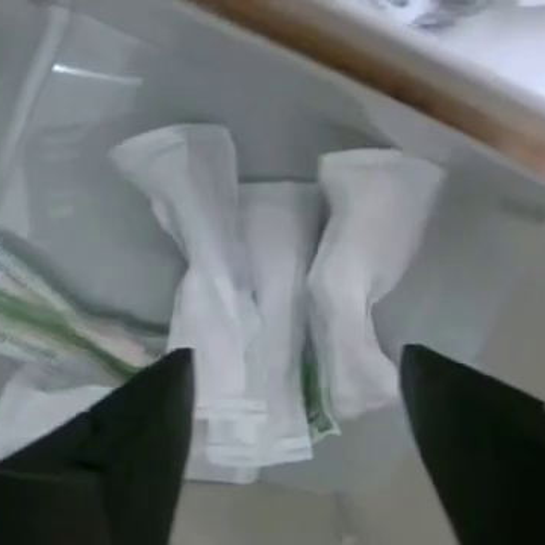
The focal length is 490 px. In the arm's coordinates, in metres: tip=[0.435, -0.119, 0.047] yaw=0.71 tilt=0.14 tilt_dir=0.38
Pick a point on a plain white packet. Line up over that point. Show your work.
Plain white packet: at (382, 183)
Where the gripper would land: (270, 302)
Offset right in the image ~ 0.030 m
Offset up in the image ~ 0.032 m
Image right, in the arm's axes = (cos(yaw), sin(yaw)) = (cos(0.71), sin(0.71)) = (0.758, 0.652)
Image up, in the arm's axes = (-sin(yaw), cos(yaw)) = (-0.652, 0.758)
Move = offset right * image right + offset up * image up = 0.030 * (0.758, 0.652) + 0.032 * (-0.652, 0.758) = (0.002, 0.044) m
Goal = tip + move = (0.435, -0.119) + (0.002, 0.044) = (0.437, -0.075) m
Length of the move = sqrt(0.002**2 + 0.044**2) = 0.044 m
Lined up to begin with (within 0.02 m)? 0.044 >= 0.02, so no
